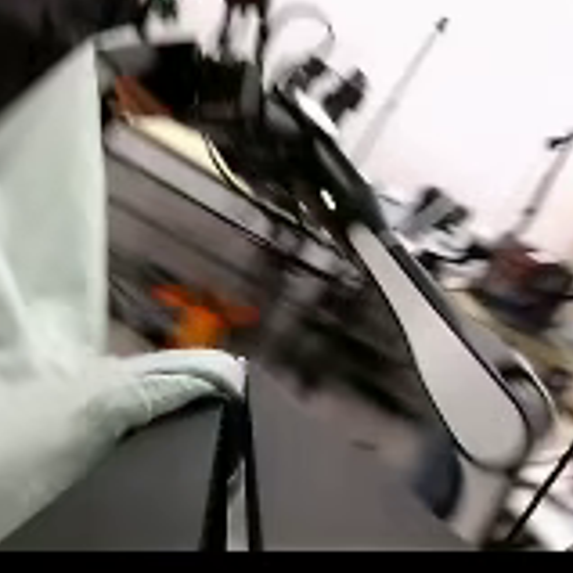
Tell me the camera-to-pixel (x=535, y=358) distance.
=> approx. 2.83 metres
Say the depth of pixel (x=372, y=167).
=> approx. 4.50 metres
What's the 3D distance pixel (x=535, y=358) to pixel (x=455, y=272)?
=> approx. 0.37 metres
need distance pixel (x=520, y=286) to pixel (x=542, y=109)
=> approx. 1.81 metres
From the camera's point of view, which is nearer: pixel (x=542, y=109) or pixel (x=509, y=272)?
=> pixel (x=509, y=272)
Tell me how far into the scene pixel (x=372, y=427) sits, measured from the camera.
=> approx. 3.35 metres
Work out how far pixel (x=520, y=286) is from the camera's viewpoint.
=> approx. 3.00 metres
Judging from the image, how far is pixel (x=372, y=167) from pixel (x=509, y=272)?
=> approx. 1.65 metres
